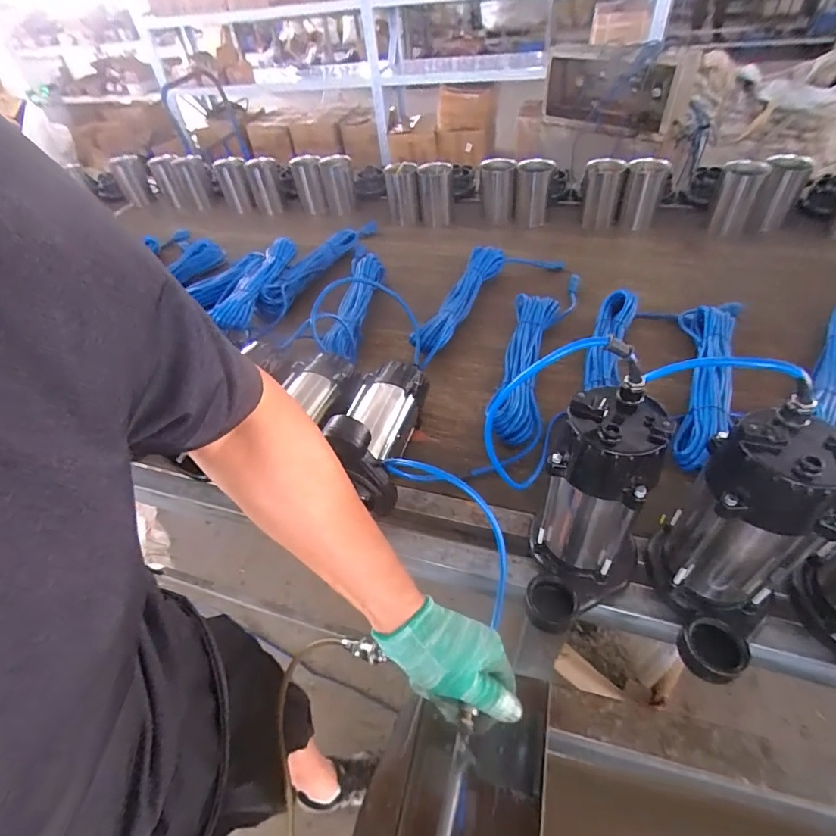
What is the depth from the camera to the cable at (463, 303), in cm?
90.7
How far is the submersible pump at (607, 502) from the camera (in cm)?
45.4
